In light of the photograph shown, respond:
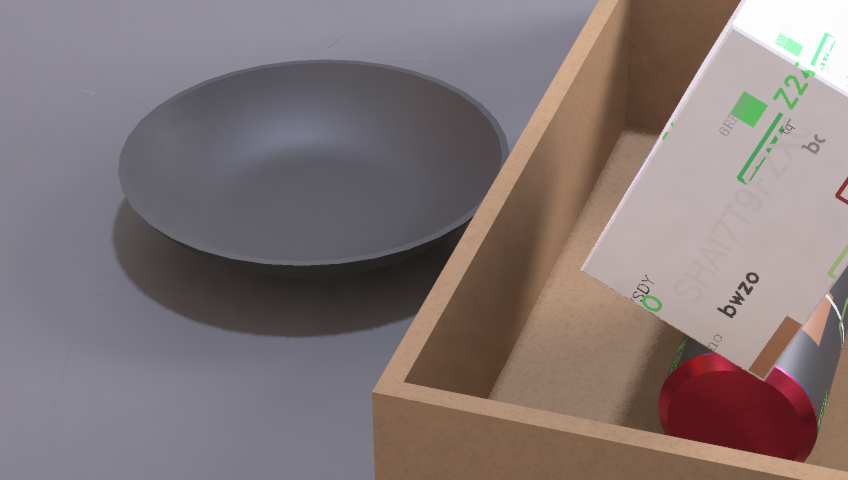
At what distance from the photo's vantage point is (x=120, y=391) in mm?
730

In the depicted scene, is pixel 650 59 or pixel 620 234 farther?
pixel 650 59

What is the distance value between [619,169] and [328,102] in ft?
0.421

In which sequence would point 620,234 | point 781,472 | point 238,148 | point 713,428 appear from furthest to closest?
1. point 238,148
2. point 713,428
3. point 620,234
4. point 781,472

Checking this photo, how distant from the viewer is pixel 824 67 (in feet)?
1.885

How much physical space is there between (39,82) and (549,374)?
31.3cm

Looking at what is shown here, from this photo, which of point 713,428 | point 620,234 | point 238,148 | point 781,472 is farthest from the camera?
point 238,148

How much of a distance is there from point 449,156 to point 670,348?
144mm

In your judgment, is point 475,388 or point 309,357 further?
point 309,357

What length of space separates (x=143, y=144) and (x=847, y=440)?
1.013ft

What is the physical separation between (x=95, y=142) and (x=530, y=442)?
342 mm

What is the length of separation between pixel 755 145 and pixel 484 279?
132 mm

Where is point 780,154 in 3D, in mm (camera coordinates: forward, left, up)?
(583, -103, 25)

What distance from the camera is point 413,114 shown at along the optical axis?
2.811ft

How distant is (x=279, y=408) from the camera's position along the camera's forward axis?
72.1cm

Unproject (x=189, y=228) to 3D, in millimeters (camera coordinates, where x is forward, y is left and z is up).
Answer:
(800, 93, 5)

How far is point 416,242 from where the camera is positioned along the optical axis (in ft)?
2.476

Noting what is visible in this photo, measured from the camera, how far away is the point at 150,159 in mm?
822

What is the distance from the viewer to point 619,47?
0.834 metres

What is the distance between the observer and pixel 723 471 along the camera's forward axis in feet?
1.901

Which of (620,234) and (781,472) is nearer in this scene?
(781,472)

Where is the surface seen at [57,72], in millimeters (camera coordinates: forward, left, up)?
(925, 168, 77)

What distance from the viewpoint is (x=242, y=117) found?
859mm
